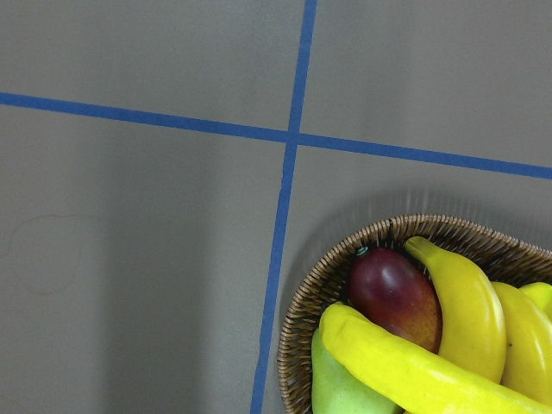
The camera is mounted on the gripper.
<question>Farther one, pixel 497,315 or the basket at 298,318?</question>
<answer>The basket at 298,318.</answer>
<question>Estimate how far from the lens the dark red fruit at 392,293 is. Answer in cm. Don't use digits.</question>
<answer>Twenty-nine centimetres.</answer>
<question>Pixel 530,178 vs pixel 470,335: is the first one nearer the camera?</question>
<answer>No.</answer>
<question>I want the depth gap: how far behind pixel 376,299 is pixel 67,363? Answer in cm. Don't use digits.</question>
<answer>Five centimetres.</answer>
<question>Tell me how far into the scene pixel 64,193 sits, measured from the camera. Answer in cm. Don't use digits.</question>
<answer>Thirty-four centimetres.</answer>
